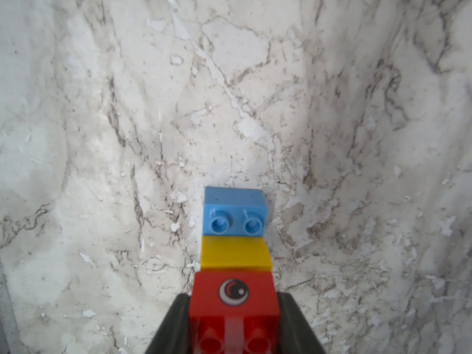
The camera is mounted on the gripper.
(1) Edge to edge, how wide is the blue brick seen at (234,207)? I need it in meters.
Solution: 0.031 m
